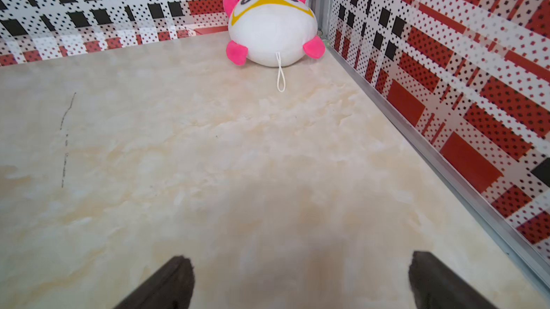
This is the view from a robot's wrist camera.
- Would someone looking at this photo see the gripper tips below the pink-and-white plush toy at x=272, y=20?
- Yes.
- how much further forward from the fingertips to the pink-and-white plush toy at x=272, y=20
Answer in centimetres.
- Around 27.6 cm forward.
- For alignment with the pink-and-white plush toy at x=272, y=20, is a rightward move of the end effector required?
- no
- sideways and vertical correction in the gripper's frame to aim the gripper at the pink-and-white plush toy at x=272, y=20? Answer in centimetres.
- Shift 3.4 cm left and 8.1 cm up.
